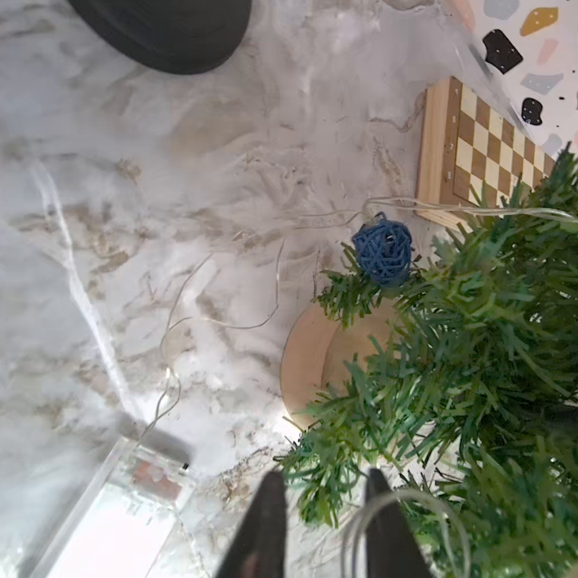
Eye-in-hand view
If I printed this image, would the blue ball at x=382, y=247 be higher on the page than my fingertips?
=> Yes
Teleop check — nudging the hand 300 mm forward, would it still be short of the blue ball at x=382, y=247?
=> No
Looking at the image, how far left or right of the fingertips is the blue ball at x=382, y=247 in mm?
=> Right by 26 mm
